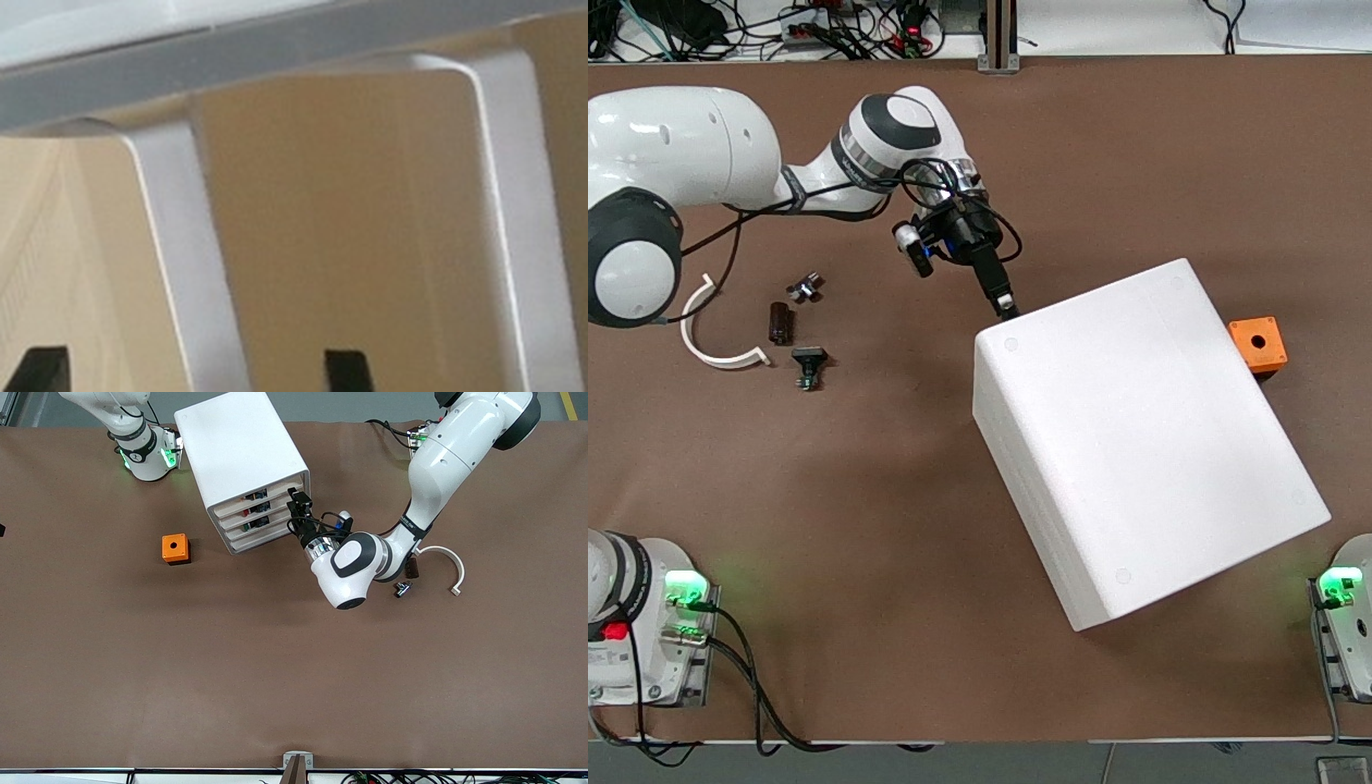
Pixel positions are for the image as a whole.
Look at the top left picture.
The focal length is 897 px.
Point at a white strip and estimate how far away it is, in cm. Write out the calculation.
Pixel: (197, 289)
Edges: (189, 385), (247, 371)
Size in the image = sqrt((247 - 189)^2 + (385 - 371)^2) = 60 px
Real size: about 1.2 cm
Distance from the camera = focal length * real size / size in the image = 897 * 1.2 / 60 = 17.9 cm
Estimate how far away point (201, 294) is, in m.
0.169
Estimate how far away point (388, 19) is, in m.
0.162
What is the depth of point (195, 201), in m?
0.167
